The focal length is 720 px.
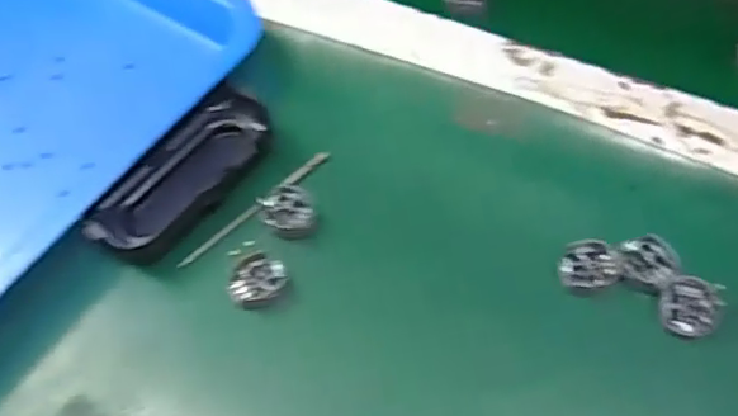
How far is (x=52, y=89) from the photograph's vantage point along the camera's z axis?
17.81 inches

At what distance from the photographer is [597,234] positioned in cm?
40.7

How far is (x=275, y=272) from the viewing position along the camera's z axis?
36.8cm

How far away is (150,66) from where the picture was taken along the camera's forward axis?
1.485ft

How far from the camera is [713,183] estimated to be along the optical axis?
1.216ft

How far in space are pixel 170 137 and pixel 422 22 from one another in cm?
17.3

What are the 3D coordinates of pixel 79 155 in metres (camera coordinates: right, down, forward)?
(-0.167, -0.030, 0.429)

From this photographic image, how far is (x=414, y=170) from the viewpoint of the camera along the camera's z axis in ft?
1.390

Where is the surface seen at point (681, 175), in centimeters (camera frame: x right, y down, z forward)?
(16.7, -1.7, 37.8)

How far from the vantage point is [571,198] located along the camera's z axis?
0.409 m

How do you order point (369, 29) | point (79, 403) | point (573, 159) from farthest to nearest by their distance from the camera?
1. point (369, 29)
2. point (573, 159)
3. point (79, 403)

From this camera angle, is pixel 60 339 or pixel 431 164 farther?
pixel 431 164

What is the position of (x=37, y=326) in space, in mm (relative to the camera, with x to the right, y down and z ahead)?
(-166, 60, 375)

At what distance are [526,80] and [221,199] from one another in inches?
7.48

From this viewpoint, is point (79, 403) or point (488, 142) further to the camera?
point (488, 142)

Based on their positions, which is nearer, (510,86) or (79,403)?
(79,403)

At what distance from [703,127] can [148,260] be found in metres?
0.314

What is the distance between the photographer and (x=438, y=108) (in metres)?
0.415

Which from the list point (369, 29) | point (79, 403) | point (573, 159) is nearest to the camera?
point (79, 403)

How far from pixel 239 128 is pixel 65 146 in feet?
0.346

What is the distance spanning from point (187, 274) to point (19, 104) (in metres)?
0.157

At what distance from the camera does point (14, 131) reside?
436 mm

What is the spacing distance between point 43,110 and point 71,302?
0.131 m
